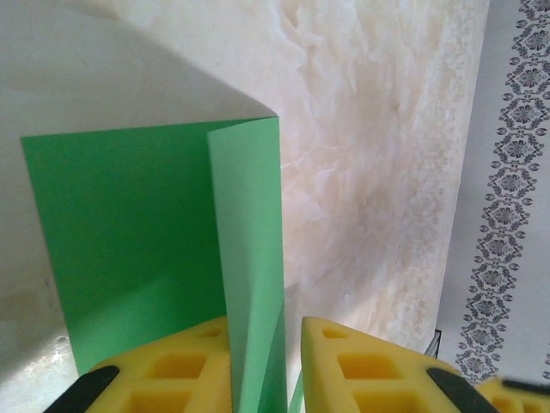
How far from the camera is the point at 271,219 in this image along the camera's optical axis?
0.484 feet

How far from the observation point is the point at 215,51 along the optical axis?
0.116m

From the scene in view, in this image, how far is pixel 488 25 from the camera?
1.941 ft

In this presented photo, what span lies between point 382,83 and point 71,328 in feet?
0.764

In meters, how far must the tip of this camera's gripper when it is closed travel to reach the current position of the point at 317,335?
0.020

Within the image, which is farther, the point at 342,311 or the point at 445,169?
the point at 445,169

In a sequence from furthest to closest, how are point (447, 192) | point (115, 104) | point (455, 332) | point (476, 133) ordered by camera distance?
point (455, 332) > point (476, 133) > point (447, 192) > point (115, 104)

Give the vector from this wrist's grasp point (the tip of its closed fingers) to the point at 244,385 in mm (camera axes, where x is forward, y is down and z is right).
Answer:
(2, 16, -8)

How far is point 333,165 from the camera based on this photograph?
19.7cm

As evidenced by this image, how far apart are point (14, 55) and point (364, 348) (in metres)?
0.099

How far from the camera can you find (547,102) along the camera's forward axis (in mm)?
556

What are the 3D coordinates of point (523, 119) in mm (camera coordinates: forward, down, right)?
(575, -155, 438)

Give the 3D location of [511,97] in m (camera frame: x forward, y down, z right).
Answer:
(0.582, -0.194, 0.422)

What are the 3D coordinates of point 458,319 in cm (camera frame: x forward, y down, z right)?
(65.4, 21.5, 37.0)

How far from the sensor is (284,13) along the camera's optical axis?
0.142 meters

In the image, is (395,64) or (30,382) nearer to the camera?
(30,382)

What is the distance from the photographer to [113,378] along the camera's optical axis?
2.37 inches

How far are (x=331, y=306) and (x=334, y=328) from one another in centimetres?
15.3

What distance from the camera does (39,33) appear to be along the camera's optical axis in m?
0.076

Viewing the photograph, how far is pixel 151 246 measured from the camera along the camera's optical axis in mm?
106

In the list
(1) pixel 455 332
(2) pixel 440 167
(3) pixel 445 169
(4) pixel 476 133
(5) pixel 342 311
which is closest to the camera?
(5) pixel 342 311

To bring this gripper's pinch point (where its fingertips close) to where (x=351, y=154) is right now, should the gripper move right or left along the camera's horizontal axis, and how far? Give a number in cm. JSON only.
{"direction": "right", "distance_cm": 5.2}

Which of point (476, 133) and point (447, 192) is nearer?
point (447, 192)

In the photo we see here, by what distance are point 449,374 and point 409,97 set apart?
276 mm

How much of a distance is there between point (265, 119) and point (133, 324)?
9.1 cm

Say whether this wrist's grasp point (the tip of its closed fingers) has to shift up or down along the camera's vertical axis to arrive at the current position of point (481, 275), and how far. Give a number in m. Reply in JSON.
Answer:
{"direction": "down", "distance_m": 0.090}

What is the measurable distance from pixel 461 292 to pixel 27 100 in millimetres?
735
